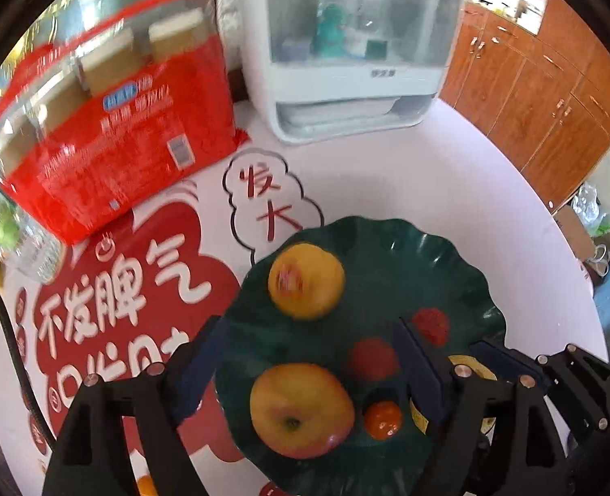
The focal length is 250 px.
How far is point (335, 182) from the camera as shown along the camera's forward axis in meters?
0.266

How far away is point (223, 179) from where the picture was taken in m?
0.270

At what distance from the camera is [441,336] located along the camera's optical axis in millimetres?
159

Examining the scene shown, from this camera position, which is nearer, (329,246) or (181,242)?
(329,246)

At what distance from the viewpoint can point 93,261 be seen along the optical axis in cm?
22.1

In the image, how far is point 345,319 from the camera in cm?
18.9

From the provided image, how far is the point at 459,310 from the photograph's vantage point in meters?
0.181

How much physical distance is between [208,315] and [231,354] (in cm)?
5.1

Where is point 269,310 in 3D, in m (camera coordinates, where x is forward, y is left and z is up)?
(0.183, 0.027, -0.047)

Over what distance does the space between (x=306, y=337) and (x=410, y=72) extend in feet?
0.959

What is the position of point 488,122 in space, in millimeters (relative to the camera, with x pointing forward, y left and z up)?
(1186, -1237, 857)

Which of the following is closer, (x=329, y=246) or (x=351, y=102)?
(x=329, y=246)

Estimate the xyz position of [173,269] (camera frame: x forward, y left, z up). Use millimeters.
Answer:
(218, 127, -20)

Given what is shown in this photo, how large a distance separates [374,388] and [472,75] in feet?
6.242

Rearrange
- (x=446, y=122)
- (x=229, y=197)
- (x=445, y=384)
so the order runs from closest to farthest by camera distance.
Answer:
1. (x=445, y=384)
2. (x=229, y=197)
3. (x=446, y=122)

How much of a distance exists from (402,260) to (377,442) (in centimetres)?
15.2

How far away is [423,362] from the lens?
7.8cm

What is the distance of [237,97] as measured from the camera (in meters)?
0.340

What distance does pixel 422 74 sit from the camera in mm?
218

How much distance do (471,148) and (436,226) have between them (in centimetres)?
19.9

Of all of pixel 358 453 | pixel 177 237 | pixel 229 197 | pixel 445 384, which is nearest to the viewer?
pixel 445 384

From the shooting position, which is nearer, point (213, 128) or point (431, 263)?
point (431, 263)

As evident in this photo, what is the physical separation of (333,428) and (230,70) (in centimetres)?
41.3
